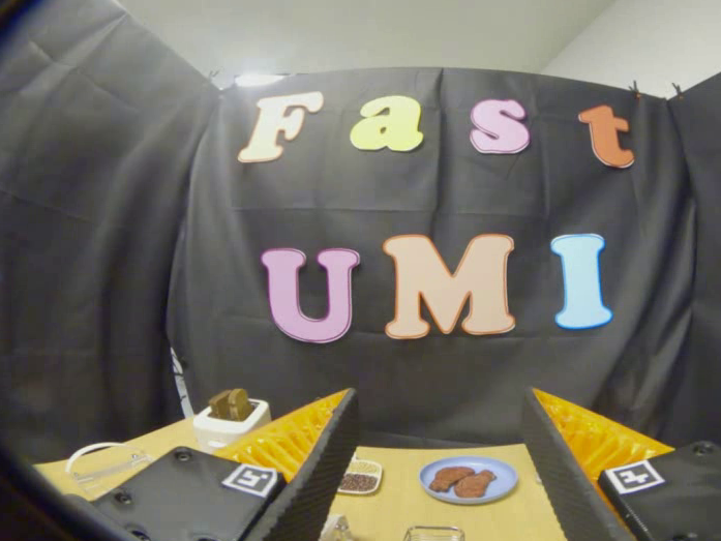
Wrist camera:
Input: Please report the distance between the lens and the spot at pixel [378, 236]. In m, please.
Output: That's 0.963m.
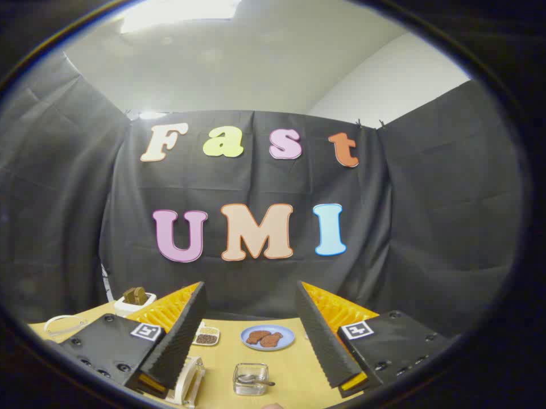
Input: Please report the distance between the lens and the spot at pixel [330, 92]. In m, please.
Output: That's 1.911m.
